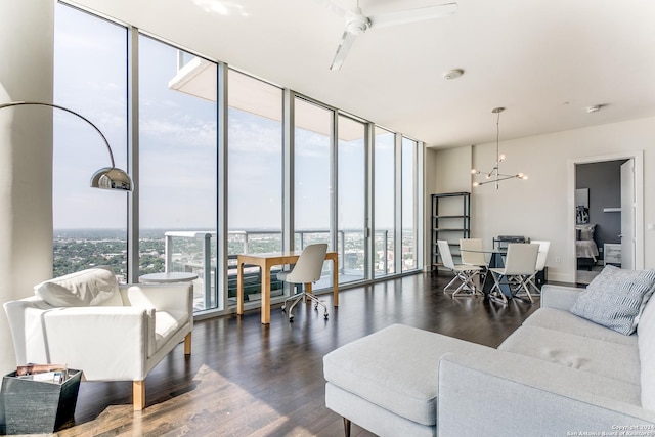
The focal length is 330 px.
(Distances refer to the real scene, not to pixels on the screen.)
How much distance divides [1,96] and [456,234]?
7.75 meters

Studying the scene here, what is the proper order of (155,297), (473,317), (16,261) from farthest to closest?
1. (473,317)
2. (155,297)
3. (16,261)

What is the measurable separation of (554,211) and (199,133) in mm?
6659

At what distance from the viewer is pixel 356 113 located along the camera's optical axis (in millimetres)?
5621

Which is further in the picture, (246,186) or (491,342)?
(246,186)

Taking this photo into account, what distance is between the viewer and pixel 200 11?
2.92 metres

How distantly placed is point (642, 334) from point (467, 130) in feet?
17.6

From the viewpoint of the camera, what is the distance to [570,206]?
21.1 feet

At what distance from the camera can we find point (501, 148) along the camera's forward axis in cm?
728

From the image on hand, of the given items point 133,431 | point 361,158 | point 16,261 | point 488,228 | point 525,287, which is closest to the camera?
point 133,431

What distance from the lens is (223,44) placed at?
347 centimetres

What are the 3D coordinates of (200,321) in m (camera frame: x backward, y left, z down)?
(-3.72, 1.42, 1.15)

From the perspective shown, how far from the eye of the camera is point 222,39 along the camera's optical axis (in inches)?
133

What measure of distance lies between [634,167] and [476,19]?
505 cm

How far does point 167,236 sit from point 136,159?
874mm

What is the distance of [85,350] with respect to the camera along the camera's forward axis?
194cm

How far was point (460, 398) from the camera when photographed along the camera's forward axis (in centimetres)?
120

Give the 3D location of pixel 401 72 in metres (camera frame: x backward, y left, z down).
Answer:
(-4.02, -0.90, -1.77)

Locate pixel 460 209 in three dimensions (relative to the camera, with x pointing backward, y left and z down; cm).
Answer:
(-781, -311, -22)

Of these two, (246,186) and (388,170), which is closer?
(246,186)

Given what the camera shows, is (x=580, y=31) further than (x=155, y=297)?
Yes

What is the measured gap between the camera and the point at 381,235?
6641 mm

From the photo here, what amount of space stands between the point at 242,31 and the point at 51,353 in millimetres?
2991
